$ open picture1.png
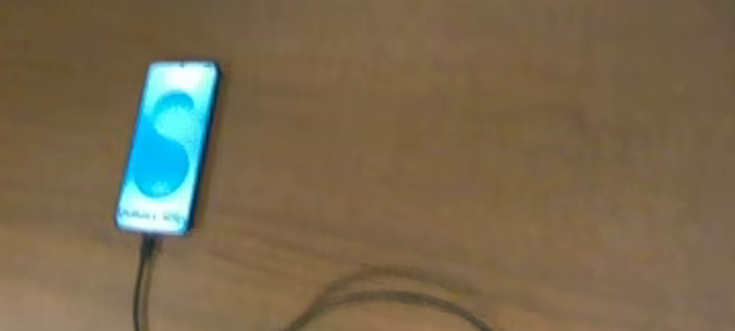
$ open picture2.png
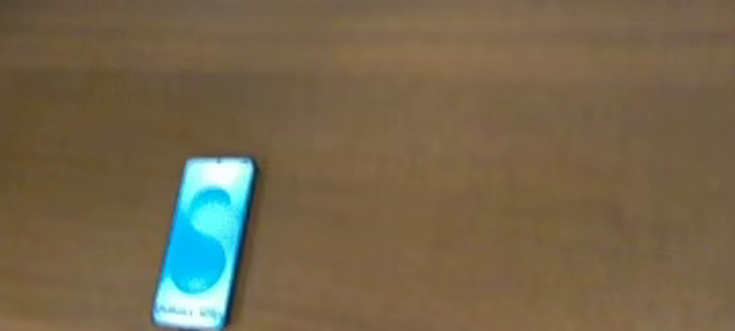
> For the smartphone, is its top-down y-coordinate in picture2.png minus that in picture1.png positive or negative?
Positive.
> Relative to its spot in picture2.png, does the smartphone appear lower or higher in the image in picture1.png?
Higher.
